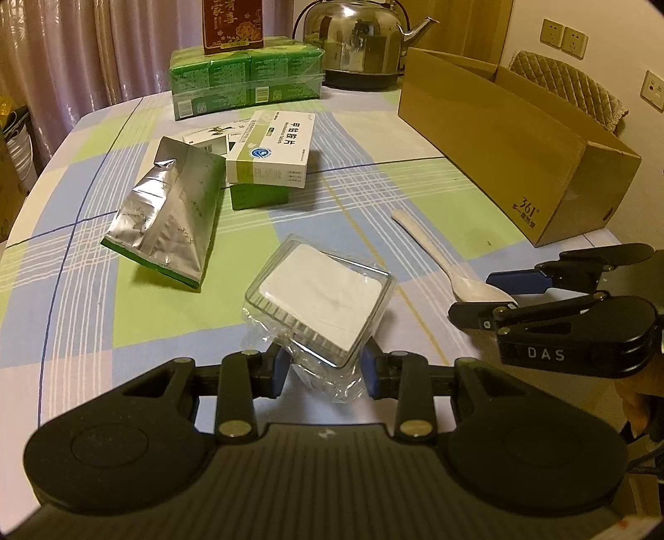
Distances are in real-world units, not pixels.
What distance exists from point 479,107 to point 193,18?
136.5 centimetres

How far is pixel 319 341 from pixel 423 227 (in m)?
0.189

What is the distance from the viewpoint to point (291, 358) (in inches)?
5.23

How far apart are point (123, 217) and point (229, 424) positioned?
0.640 feet

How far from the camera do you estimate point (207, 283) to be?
0.717ft

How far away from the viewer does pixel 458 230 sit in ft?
0.917

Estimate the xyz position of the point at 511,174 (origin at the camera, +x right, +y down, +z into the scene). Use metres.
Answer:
(0.199, -0.096, 0.280)

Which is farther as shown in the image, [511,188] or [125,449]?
[511,188]

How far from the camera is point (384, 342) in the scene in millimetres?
195

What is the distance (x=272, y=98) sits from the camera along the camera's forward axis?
0.468 meters

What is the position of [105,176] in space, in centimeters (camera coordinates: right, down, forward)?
(-28.6, -11.3, 31.5)

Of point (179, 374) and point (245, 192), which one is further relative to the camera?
point (245, 192)

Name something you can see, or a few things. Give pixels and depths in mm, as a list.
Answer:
- steel kettle (357,42): 500 mm
- open cardboard box (511,145): 268 mm
- checked tablecloth (82,291): 200 mm
- silver foil pouch (170,217): 211 mm

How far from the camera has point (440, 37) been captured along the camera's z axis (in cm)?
66.4

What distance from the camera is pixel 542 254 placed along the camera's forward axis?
0.266 meters

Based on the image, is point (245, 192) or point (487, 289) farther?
point (245, 192)

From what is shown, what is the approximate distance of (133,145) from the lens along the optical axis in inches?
14.57

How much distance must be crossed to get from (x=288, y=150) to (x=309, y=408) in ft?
0.677
